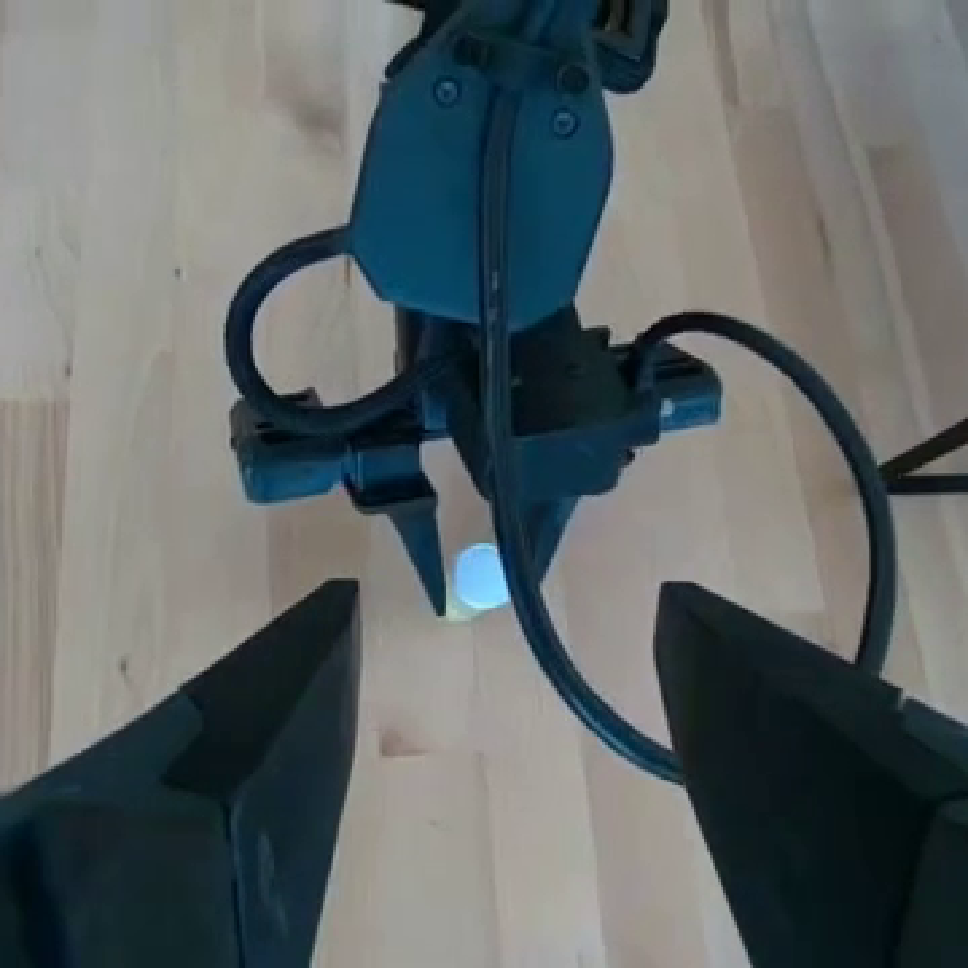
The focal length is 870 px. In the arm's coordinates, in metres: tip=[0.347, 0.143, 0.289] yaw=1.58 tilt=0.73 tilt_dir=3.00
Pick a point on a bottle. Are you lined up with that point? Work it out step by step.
Bottle: at (479, 582)
Going straight down, the gripper lands at: (361, 756)
Offset right in the image ≈ 0.044 m
Offset up in the image ≈ 0.066 m
Image right, in the arm's axes = (cos(yaw), sin(yaw)) = (cos(1.58), sin(1.58)) = (-0.009, 1.000)
Image up, in the arm's axes = (-sin(yaw), cos(yaw)) = (-1.000, -0.009)
Move = offset right × image right + offset up × image up = 0.044 × (-0.009, 1.000) + 0.066 × (-1.000, -0.009) = (-0.066, 0.043) m
New position = tip + move = (0.347, 0.143) + (-0.066, 0.043) = (0.281, 0.186) m
Length of the move = √((-0.066)² + 0.043²) = 0.079 m
Lined up (within 0.02 m)? 0.079 ≥ 0.02, so no
